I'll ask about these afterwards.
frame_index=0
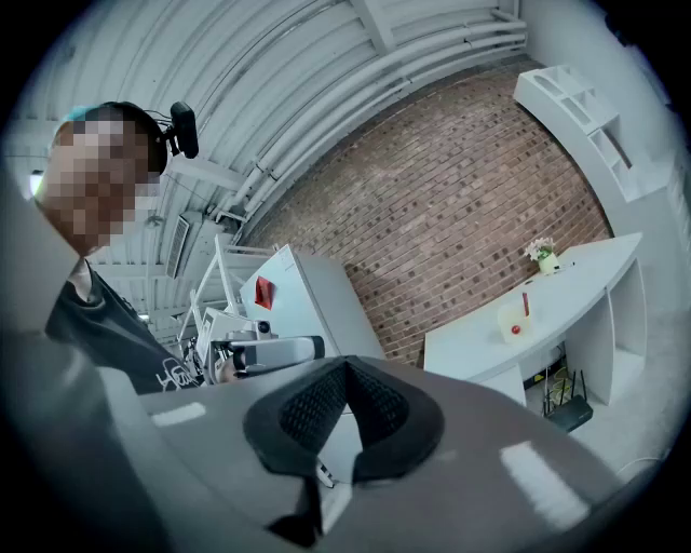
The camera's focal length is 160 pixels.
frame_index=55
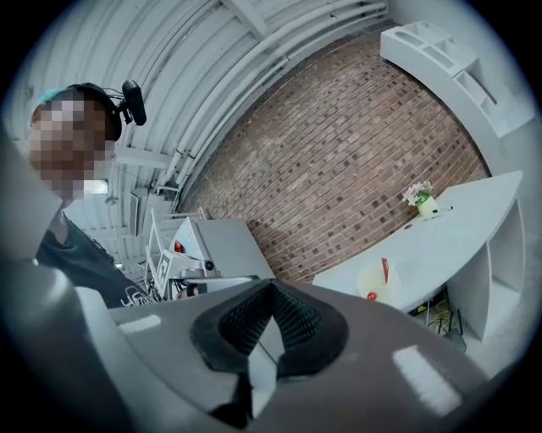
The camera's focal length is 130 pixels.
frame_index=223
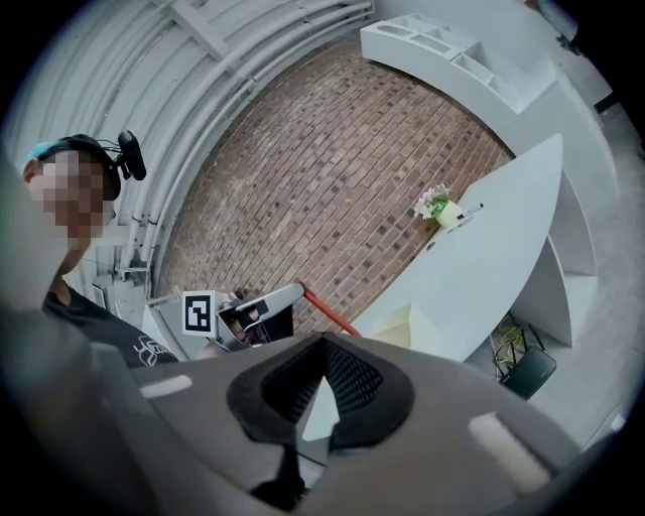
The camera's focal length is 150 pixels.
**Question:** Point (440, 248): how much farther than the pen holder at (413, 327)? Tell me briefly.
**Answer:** Close to 298 millimetres.

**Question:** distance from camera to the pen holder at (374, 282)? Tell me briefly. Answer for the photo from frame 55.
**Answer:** It's about 317 millimetres away.

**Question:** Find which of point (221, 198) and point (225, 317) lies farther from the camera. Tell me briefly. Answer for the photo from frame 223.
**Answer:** I think point (221, 198).

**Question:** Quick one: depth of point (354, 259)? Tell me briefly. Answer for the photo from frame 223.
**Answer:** I'd estimate 818 millimetres.

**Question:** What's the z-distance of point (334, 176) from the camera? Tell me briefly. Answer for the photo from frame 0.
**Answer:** Point (334, 176) sits about 1314 millimetres away.

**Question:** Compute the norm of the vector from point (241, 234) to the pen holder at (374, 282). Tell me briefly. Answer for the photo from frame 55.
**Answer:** Looks like 923 millimetres.

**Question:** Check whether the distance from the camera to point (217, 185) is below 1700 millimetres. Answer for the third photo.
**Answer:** Yes

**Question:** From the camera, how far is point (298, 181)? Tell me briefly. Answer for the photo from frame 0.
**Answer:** 1502 millimetres.

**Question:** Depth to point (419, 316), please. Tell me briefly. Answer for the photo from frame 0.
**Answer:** That's 1041 millimetres.

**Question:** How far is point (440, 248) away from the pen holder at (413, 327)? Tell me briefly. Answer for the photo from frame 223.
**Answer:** My estimate is 465 millimetres.

